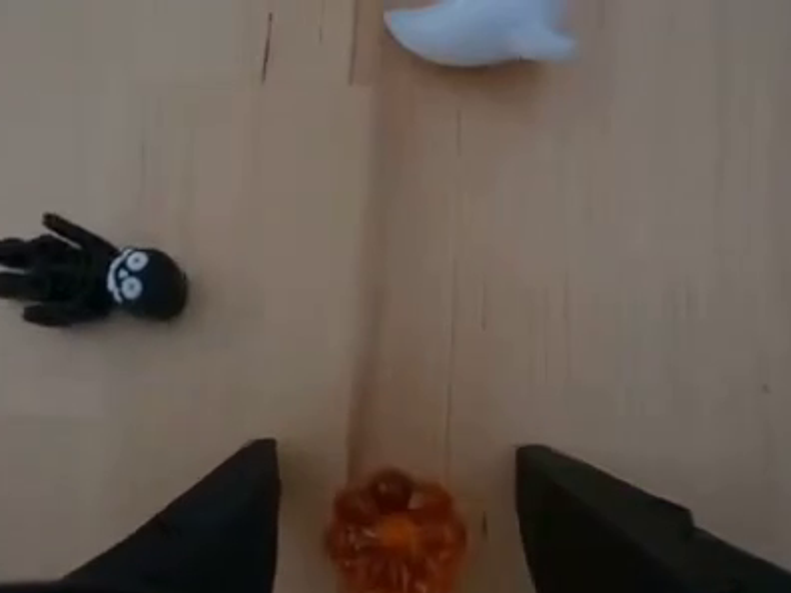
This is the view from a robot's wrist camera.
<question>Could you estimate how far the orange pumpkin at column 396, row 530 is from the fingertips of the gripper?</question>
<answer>0.010 meters</answer>
